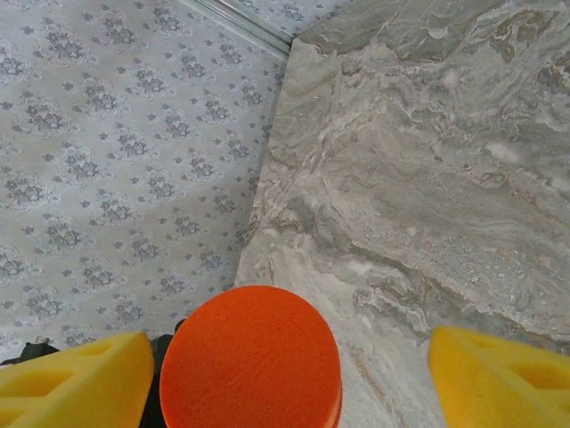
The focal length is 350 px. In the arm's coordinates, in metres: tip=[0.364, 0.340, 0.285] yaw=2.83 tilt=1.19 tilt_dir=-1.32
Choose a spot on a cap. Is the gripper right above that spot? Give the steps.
Cap: at (251, 357)
Spot straight below the gripper: (301, 346)
Gap right in the picture ≈ -0.009 m
Gap up in the picture ≈ -0.002 m
Picture right, in the arm's axes = (cos(yaw), sin(yaw)) = (cos(2.83), sin(2.83)) = (-0.952, 0.307)
Picture up, in the arm's axes = (-sin(yaw), cos(yaw)) = (-0.307, -0.952)
Move = gap right × picture right + gap up × picture up = -0.009 × (-0.952, 0.307) + (-0.002) × (-0.307, -0.952) = (0.009, -0.001) m
Goal = tip + move = (0.364, 0.340) + (0.009, -0.001) = (0.373, 0.339) m
Length of the move = √(0.009² + (-0.001)²) = 0.009 m
Lined up (within 0.02 m)? 0.009 < 0.02, so yes
